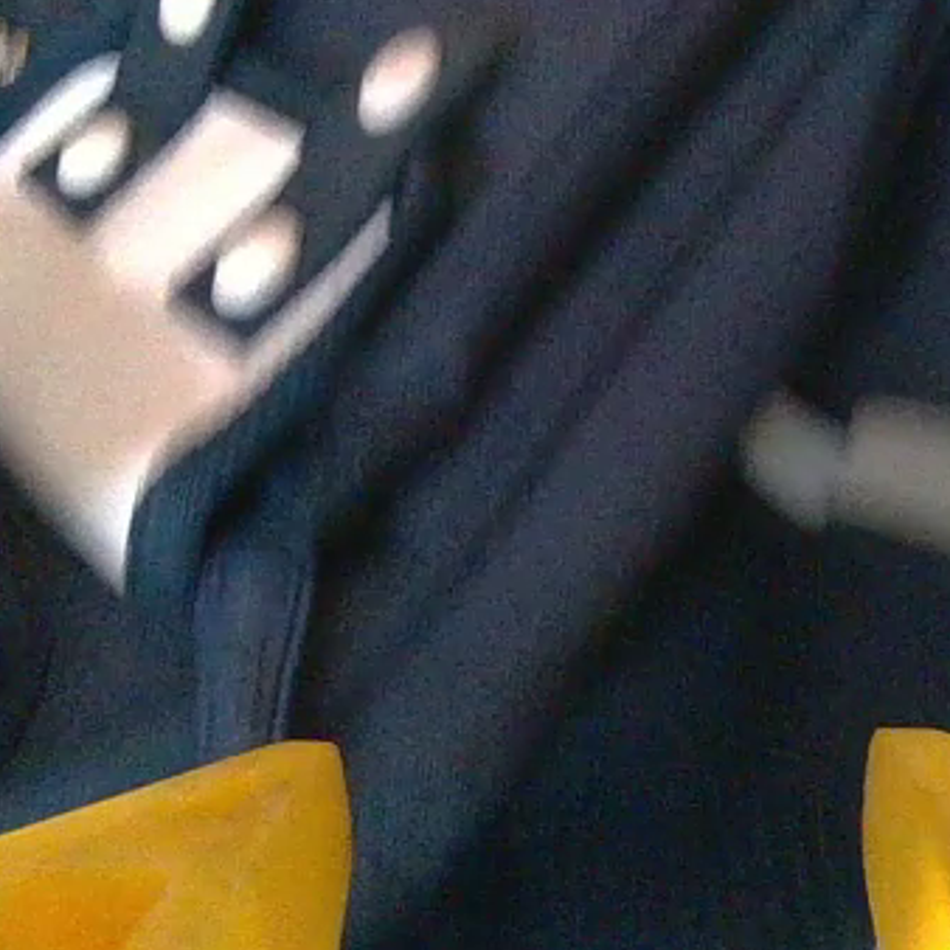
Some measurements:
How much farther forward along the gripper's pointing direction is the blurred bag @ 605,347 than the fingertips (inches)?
Approx. 2.5 inches.
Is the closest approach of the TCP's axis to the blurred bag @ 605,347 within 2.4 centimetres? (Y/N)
Y
